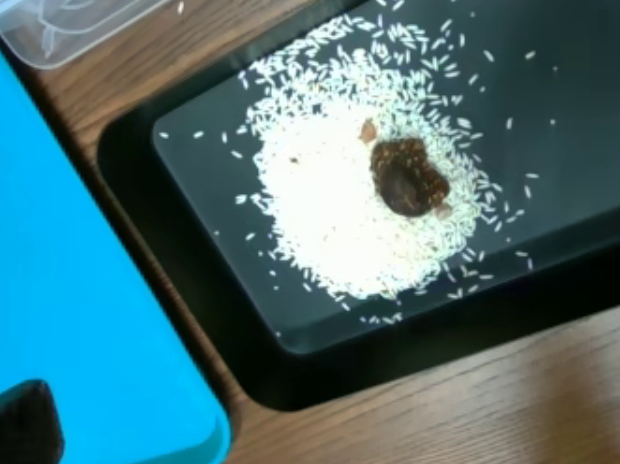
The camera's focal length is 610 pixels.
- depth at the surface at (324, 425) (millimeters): 403
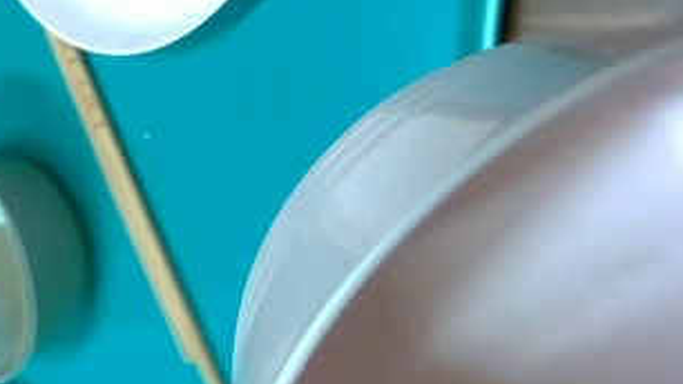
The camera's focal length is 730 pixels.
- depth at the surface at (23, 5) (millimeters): 308
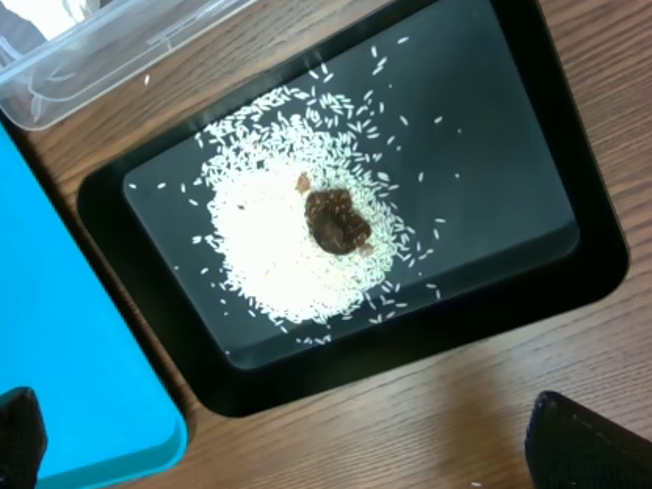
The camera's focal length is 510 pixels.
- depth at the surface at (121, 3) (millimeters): 192
